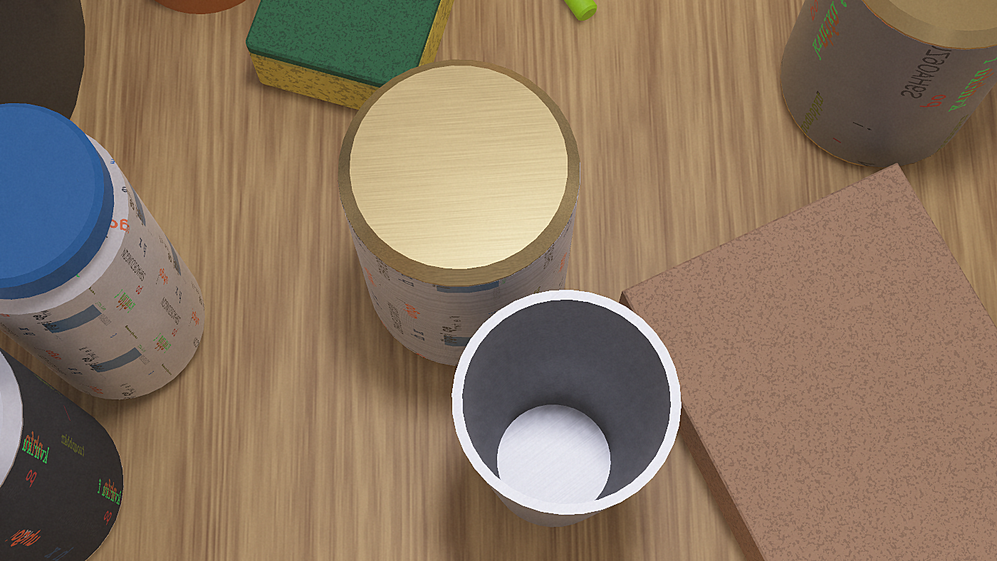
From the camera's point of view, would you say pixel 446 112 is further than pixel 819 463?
No

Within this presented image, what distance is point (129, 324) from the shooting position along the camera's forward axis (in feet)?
1.489

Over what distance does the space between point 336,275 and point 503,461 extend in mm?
95

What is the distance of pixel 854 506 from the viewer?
1.590 ft

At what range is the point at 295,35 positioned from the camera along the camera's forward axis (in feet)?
1.739

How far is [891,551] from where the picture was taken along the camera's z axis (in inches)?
18.90

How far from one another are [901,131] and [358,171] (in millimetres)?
204

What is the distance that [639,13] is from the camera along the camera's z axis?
570mm

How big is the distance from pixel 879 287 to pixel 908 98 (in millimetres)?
67

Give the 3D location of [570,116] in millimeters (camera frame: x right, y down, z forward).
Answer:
(28, -64, 557)

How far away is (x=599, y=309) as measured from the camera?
0.427m

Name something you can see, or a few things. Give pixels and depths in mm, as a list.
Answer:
- can (458, 199): 430 mm

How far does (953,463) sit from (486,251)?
0.608 feet

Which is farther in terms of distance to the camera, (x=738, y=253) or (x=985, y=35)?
(x=738, y=253)

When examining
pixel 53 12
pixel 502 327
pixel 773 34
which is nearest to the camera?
pixel 502 327

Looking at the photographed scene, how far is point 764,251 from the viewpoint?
0.511 metres

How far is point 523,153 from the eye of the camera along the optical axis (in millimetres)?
434

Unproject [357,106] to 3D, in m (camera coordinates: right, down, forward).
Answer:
(-0.054, -0.067, 0.553)
